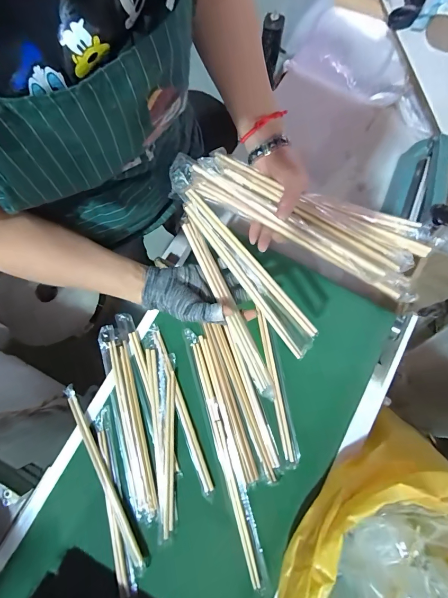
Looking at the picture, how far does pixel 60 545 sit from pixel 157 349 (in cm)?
31.8

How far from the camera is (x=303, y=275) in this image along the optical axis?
560 millimetres

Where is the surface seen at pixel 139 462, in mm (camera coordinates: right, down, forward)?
(-136, 261, 485)

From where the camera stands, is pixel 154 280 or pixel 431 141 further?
pixel 431 141

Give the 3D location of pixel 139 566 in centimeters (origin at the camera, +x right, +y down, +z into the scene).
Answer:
(-12.5, 39.2, 44.5)

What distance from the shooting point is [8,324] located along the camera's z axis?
101.0 cm

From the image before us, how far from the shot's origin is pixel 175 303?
365 millimetres

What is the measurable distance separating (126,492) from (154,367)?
19.5 cm

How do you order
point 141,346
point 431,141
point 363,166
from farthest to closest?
point 363,166
point 431,141
point 141,346

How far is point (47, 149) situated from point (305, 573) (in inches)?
19.80

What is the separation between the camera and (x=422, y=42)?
0.783 m

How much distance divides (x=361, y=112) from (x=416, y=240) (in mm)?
661

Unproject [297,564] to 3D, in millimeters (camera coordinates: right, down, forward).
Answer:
(92, 330, 378)

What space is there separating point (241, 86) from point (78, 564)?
27.61 inches

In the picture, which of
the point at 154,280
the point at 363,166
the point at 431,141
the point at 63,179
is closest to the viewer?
the point at 63,179

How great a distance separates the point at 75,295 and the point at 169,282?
2.600 feet

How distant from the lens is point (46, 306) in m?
1.057

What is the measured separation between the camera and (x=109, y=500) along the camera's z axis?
1.549 feet

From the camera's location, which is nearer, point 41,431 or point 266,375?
point 266,375

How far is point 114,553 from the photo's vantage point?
45.3 centimetres

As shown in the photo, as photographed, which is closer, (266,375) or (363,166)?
(266,375)

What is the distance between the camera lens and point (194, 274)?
15.83 inches

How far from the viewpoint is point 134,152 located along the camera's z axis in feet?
0.871
